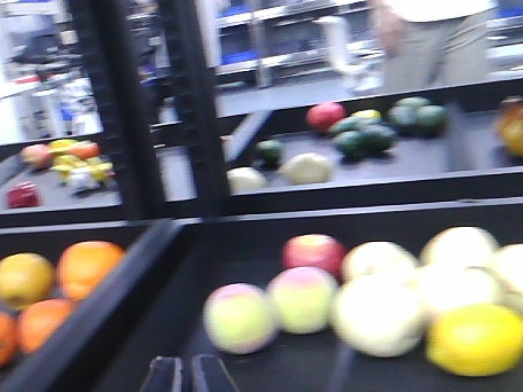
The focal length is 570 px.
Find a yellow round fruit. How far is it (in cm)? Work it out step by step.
Pixel: (478, 338)
Opposite edges: (478, 304), (478, 376)
Size in the image = 376 - 304 = 72 px
Actual size ≈ 6.7 cm
Depth = focal length * actual size / size in the image = 570 * 6.7 / 72 = 53.0 cm
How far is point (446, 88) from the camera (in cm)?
141.3
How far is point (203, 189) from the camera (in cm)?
87.0
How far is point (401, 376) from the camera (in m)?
0.556
